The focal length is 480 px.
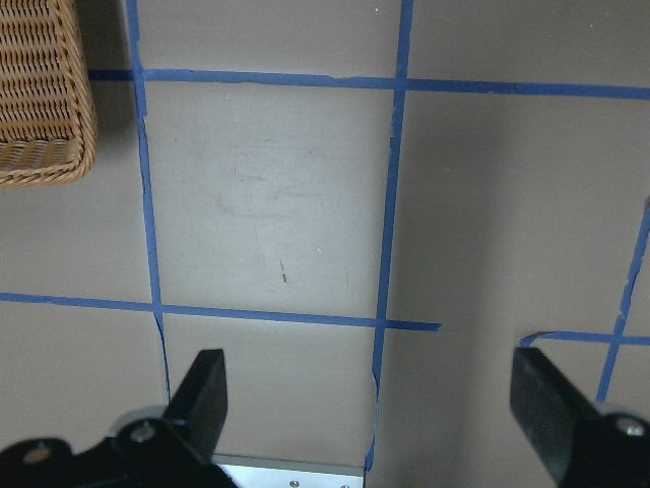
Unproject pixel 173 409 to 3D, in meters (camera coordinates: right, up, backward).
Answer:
(-0.037, -0.039, -0.110)

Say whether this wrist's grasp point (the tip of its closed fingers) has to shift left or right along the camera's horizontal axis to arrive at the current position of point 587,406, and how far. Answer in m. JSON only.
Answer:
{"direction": "right", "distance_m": 0.047}

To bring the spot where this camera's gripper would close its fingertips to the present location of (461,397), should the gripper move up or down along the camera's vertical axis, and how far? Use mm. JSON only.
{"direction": "down", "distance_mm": 131}

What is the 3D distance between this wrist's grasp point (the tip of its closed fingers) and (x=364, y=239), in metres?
0.316

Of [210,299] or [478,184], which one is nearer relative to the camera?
[478,184]

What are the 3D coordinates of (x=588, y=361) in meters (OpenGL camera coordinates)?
(0.267, -0.124, -0.495)

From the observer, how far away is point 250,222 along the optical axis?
1.557ft

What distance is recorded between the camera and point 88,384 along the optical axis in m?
0.553

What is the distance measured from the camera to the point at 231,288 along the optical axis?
0.500m

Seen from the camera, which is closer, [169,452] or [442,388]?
[169,452]

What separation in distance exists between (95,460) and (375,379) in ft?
1.468

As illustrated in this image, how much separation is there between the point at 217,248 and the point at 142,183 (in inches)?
3.81

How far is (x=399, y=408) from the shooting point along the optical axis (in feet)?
1.744

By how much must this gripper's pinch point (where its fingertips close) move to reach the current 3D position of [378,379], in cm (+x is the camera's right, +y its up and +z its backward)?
(3.8, -11.2, -36.3)

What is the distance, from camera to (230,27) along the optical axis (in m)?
0.418

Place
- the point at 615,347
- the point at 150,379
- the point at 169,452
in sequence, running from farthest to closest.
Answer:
the point at 150,379, the point at 615,347, the point at 169,452

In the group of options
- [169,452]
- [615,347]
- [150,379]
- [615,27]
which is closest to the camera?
[169,452]

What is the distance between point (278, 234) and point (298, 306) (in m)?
0.081

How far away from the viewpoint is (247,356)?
52.5 centimetres

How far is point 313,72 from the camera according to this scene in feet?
1.392

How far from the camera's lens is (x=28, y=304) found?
0.524 meters

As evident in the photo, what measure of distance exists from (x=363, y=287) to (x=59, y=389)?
1.254 feet

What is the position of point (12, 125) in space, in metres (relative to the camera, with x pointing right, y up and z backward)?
(-0.303, 0.110, -0.447)

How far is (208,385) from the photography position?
0.409 feet

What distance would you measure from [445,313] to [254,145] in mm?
255

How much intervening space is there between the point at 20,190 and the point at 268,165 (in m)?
0.258

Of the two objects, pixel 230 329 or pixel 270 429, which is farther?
pixel 270 429
